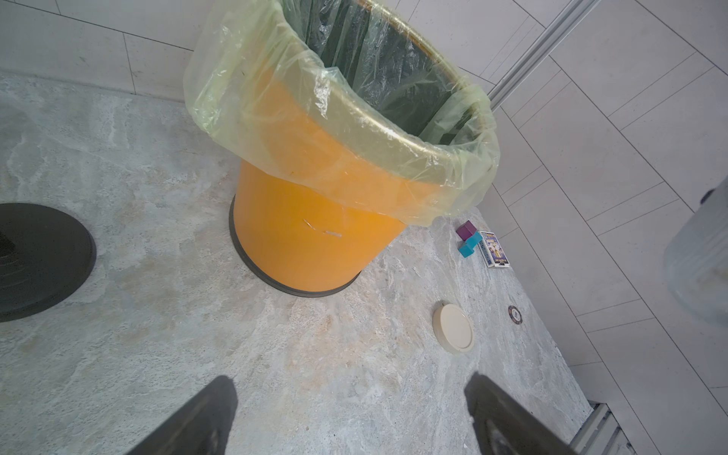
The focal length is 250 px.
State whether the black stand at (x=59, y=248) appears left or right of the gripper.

Left.

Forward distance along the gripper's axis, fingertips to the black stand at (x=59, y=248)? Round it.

16cm.

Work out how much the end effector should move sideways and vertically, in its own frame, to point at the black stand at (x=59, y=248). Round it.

Left: 30cm, down: 4cm.

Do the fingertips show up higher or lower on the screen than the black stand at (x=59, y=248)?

Lower.

